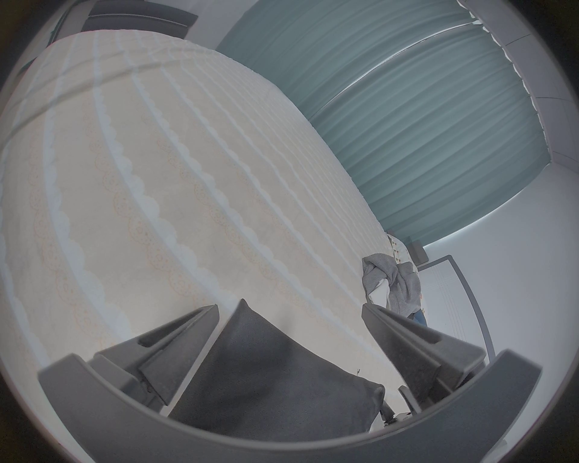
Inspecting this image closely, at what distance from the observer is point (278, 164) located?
1.042ft

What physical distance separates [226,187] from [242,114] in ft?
0.84

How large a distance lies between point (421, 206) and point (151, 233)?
177.3 centimetres

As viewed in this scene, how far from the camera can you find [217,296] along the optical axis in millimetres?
128

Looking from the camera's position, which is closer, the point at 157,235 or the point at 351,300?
the point at 157,235

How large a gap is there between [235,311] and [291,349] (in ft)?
0.24

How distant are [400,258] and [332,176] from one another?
2.529 ft

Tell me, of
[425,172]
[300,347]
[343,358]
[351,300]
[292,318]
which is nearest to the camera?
[300,347]

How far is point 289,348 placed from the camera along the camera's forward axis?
0.459 feet

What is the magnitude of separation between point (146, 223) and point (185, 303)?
0.250 feet

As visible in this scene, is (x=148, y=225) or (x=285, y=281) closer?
(x=148, y=225)

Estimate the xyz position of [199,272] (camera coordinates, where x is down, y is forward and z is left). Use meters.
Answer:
(0.036, 0.126, 0.080)

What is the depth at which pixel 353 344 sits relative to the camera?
0.23 metres

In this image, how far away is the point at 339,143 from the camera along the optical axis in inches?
49.98

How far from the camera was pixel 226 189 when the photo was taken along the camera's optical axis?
0.620 feet

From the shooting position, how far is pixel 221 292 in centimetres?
13.3

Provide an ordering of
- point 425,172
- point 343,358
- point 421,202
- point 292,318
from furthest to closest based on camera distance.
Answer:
point 421,202, point 425,172, point 343,358, point 292,318

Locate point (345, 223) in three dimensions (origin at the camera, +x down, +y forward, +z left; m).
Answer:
(-0.027, 0.471, -0.175)

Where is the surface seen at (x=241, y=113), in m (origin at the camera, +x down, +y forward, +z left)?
(-0.284, 0.310, 0.115)

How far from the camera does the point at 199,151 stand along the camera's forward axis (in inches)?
7.06

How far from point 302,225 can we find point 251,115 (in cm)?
32.2

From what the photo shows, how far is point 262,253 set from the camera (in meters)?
0.19
